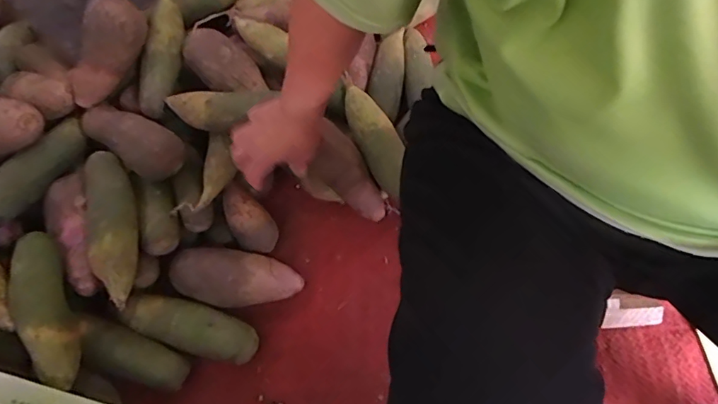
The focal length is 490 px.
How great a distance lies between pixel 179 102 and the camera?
2.255 feet

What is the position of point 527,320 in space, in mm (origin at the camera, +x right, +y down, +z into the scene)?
(110, 76, 307)

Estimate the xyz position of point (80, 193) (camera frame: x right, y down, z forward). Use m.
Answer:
(-0.369, -0.013, 0.697)

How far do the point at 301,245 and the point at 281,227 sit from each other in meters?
0.043

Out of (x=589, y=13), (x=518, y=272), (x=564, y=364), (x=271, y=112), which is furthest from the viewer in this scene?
(x=271, y=112)

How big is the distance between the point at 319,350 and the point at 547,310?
42.5 centimetres

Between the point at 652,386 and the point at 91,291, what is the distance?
0.711m

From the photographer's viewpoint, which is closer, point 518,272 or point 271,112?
point 518,272

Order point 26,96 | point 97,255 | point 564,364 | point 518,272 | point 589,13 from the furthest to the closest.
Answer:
point 26,96 > point 97,255 > point 518,272 > point 564,364 > point 589,13

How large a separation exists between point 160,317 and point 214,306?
2.72 inches

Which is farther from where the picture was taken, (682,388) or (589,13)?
(682,388)

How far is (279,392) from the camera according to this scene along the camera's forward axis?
65.4 cm

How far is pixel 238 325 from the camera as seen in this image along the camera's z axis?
66.7 centimetres

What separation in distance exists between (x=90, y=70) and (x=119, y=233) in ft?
0.738

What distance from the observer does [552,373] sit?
0.921 ft

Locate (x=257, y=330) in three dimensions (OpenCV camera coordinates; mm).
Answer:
(-135, 174, 692)

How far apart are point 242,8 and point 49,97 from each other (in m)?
0.295

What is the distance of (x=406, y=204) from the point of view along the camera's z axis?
38.6 cm

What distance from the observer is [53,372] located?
1.932 ft

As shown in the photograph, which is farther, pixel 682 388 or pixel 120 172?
pixel 120 172

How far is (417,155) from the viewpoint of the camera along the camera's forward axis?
0.400m

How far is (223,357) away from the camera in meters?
0.659

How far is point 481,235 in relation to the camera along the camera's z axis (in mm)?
351
